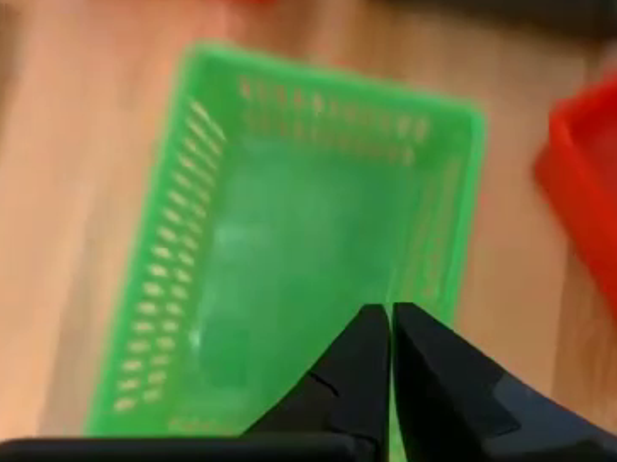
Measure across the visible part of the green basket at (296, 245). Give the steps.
Real span: about 11.5 cm
Edges: (137, 233), (454, 311)
Apparent span = sqrt((454 - 137)^2 + (311 - 233)^2) = 326 px
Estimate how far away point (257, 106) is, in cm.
23.1
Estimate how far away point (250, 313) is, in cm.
24.3
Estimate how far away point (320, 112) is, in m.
0.23
